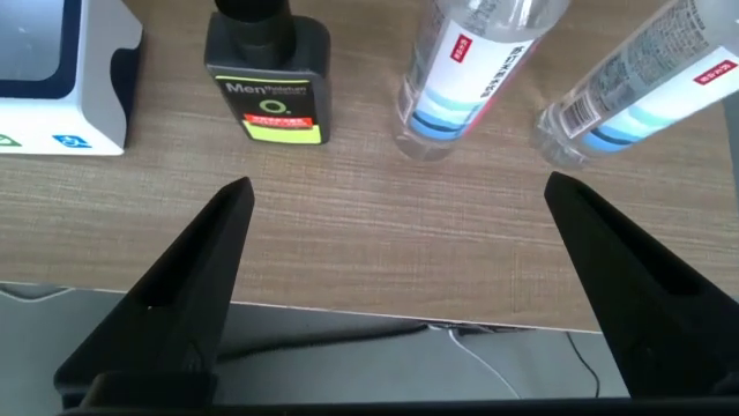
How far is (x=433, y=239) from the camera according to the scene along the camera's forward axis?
28.6cm

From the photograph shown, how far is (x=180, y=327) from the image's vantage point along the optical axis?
7.1 cm

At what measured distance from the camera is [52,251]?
26.2 centimetres

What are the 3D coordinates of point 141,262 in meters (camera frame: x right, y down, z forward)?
(-0.161, 0.040, 0.265)

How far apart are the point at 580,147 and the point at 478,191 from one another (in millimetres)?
78

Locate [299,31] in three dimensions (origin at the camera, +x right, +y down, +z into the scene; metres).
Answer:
(-0.036, -0.092, 0.197)

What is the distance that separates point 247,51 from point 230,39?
0.016 meters

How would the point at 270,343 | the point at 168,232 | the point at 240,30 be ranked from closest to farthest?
the point at 240,30 < the point at 168,232 < the point at 270,343

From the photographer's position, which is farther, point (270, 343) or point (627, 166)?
point (270, 343)

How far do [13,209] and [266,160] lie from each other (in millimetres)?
180

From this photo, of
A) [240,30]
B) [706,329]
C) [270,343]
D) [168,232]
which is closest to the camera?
[706,329]

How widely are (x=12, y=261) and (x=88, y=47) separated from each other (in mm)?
158

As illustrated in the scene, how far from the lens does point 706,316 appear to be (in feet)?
0.226

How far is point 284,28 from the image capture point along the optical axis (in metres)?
0.177

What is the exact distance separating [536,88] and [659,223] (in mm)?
151

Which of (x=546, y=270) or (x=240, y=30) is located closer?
(x=240, y=30)

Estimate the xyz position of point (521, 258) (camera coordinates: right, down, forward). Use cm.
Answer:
(11.7, 4.0, 28.9)

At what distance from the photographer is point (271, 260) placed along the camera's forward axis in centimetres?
27.3

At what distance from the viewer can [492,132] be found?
1.026 ft

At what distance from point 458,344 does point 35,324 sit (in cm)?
104.0

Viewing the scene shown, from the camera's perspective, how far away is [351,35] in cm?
32.2

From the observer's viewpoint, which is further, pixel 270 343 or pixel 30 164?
pixel 270 343

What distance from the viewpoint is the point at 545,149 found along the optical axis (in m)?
0.302
